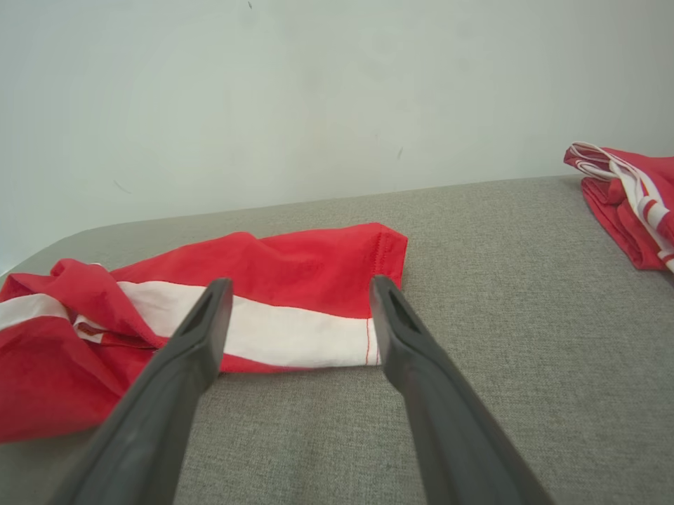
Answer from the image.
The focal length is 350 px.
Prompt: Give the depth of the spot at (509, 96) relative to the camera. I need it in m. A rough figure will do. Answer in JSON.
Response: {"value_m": 0.46}

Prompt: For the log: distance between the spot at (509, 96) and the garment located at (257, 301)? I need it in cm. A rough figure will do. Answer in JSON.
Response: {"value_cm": 44}

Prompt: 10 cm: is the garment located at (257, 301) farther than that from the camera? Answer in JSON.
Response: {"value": true}

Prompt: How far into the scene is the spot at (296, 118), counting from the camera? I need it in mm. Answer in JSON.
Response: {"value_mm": 529}

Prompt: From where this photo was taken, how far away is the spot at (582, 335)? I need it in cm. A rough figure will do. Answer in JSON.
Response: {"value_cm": 19}

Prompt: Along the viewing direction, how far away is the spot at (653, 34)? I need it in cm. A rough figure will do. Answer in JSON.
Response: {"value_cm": 40}

